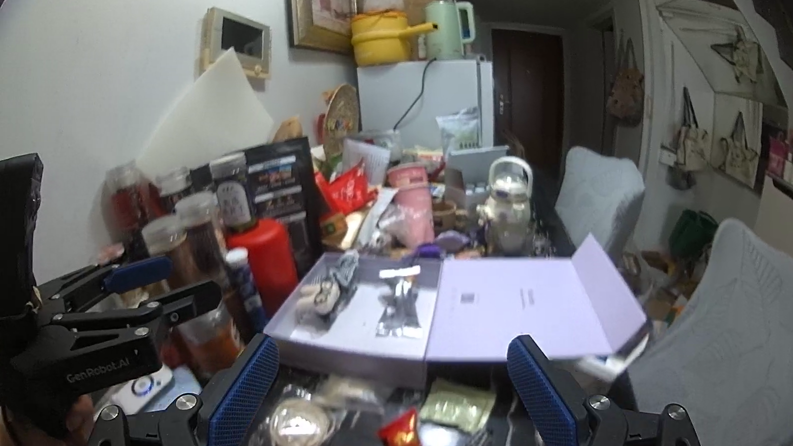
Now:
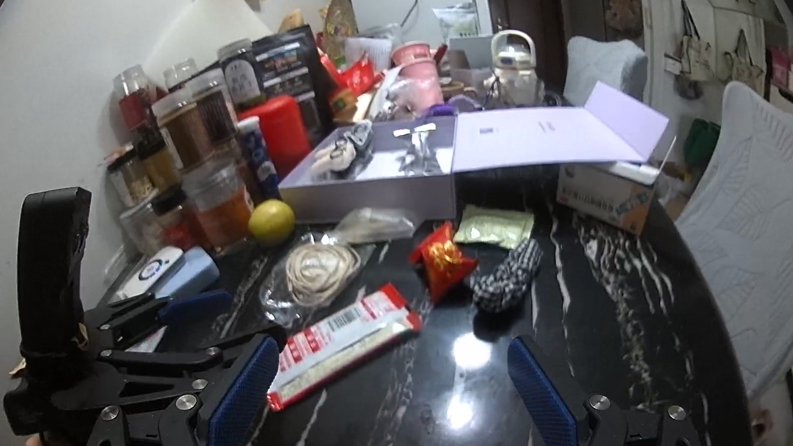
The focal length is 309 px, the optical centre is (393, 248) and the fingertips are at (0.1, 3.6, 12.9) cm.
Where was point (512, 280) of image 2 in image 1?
out of view
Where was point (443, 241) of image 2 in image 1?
[407, 432]
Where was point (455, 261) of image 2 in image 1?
out of view
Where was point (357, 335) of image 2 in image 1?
out of view
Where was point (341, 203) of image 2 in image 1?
[321, 359]
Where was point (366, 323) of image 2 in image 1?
out of view
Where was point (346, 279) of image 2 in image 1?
[322, 444]
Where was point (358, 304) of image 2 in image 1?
out of view
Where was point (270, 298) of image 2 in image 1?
out of view
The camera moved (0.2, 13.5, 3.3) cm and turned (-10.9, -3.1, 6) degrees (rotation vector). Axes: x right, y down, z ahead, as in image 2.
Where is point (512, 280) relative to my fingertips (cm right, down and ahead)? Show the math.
Same point in image 1: out of view, so can't triangulate
Estimated depth ~ 23.2 cm
Right of the camera ~ 9.6 cm
Down from the camera ~ 2.5 cm
From the fingertips = (right, down, depth) - fingertips = (9.6, 2.5, 23.2) - (0.1, 3.6, 12.9) = (9.5, -1.1, 10.3) cm
Between the fingers? no
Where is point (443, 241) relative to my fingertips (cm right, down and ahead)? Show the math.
Same point in image 1: (407, 432)
Lens distortion: too large to triangulate
Estimated depth ~ 27.0 cm
Right of the camera = (x - centre x) * depth / focal length = (443 - 393) * 27.0 / 309 = 4.4 cm
Down from the camera = (y - centre y) * depth / focal length = (241 - 248) * 27.0 / 309 = -0.6 cm
From the fingertips = (right, down, depth) - fingertips = (4.4, -0.6, 27.0) - (0.1, 3.6, 12.9) = (4.3, -4.2, 14.1) cm
Between the fingers? no
